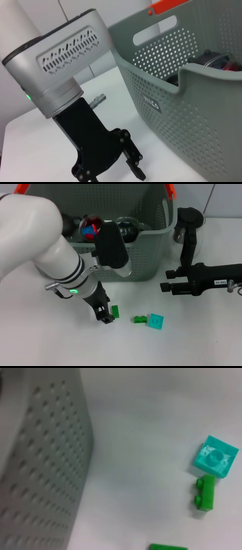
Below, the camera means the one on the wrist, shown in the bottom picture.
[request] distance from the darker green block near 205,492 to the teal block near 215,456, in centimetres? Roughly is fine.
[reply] Approximately 4 cm
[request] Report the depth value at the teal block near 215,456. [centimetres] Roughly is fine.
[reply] Approximately 23 cm
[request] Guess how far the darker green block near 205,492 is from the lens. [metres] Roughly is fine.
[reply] Approximately 0.21 m
